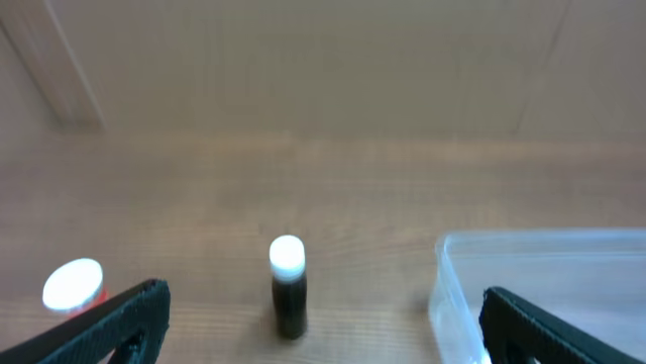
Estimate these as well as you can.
Query: Relative to the camera, is the point at (8,117) farther off than the point at (190,322)?
Result: yes
Query: How far off is the point at (171,43) from whoever took this picture (inches)?
Result: About 21.5 in.
Query: Looking at this photo, what's the depth of the point at (253,181) (inches)?
Result: I'd say 21.0 in.
Query: how about the point at (294,169), is it farther than 14 in from the camera
Result: yes
Query: Find the depth of the point at (89,19). Report lengths in inches.
Result: That's 20.8 in.
Query: the depth at the point at (511,106) (inches)?
Result: The point at (511,106) sits about 23.7 in away.
Query: what's the real distance the point at (8,117) to the point at (511,106)
Report lengths in inches.
Result: Roughly 35.8 in in a straight line.
Query: Estimate how far the point at (89,19) lies from the point at (294,169) in the physical scene. Report lengths in inches.
Result: Looks like 16.2 in.
